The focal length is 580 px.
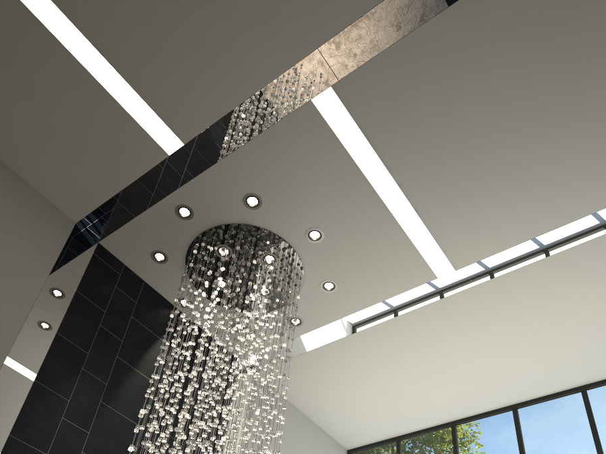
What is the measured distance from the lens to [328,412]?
7.95 metres

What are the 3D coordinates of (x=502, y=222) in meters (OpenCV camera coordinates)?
(1.90, -0.03, 5.70)

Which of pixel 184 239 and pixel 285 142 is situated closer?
pixel 285 142

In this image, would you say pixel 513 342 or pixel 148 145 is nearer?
pixel 148 145

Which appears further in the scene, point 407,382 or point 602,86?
point 407,382

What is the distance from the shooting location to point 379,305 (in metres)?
6.51

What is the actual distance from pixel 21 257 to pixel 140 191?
1268 millimetres

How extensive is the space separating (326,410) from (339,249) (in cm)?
299

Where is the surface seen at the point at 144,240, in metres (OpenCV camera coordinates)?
(-1.67, 0.14, 6.20)

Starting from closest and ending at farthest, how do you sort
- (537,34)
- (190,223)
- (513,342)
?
(537,34) → (190,223) → (513,342)

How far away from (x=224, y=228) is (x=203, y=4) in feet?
6.72

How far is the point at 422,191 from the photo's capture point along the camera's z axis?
18.2ft

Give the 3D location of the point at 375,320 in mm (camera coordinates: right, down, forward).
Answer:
(841, 1070, 6675)

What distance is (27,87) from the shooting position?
207 inches

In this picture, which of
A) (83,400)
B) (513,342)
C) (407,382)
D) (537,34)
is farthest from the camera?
(407,382)

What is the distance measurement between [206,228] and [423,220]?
2.16 m

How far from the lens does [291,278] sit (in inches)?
251

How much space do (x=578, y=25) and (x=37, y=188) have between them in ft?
16.0

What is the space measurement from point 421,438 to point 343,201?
416 cm

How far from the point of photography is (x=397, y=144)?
5294 mm

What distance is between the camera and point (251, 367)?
7.43 meters

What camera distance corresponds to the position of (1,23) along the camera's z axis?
4.95m

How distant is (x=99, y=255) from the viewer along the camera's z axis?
6201 mm
